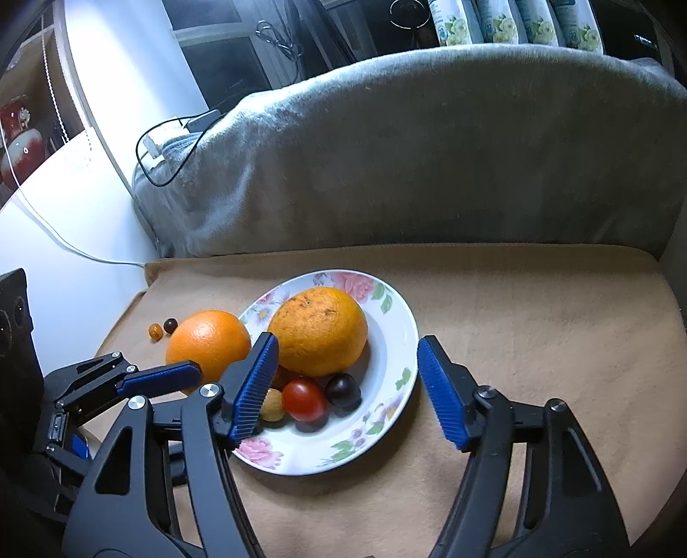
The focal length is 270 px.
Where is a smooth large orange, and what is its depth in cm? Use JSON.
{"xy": [320, 326], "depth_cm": 16.7}
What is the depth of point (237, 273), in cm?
35.4
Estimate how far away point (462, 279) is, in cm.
21.2
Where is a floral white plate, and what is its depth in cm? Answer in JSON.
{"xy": [290, 448], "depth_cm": 14.7}
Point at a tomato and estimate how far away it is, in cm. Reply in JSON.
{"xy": [304, 400], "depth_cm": 16.1}
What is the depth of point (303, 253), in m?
0.299
